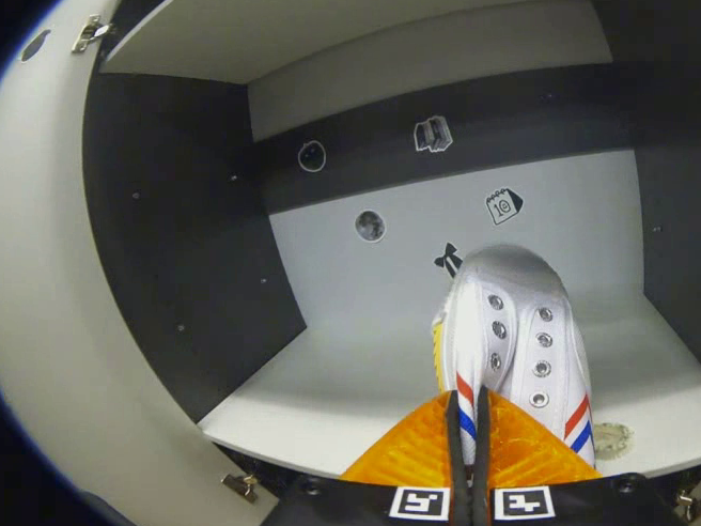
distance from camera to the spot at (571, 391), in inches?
About 4.5in.
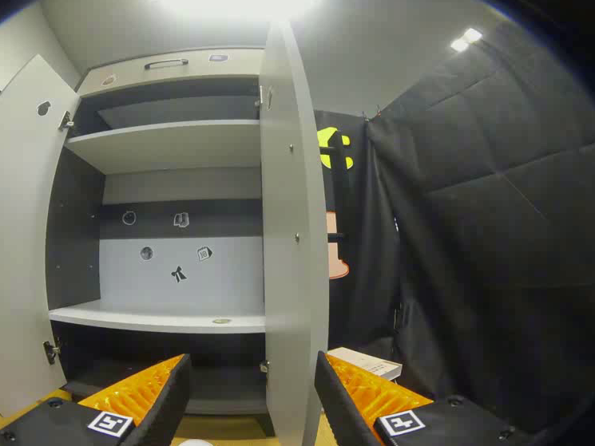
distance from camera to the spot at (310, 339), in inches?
About 6.4in.
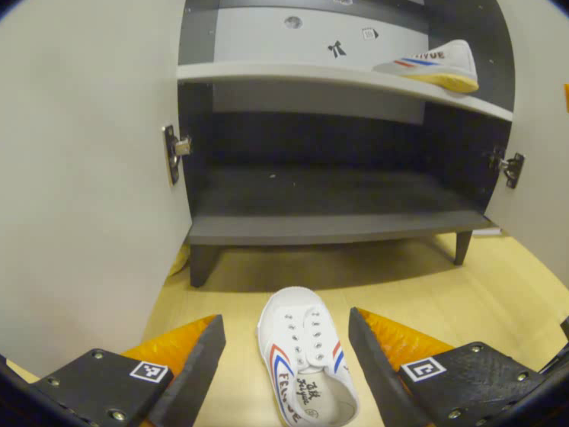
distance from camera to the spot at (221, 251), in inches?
About 16.8in.
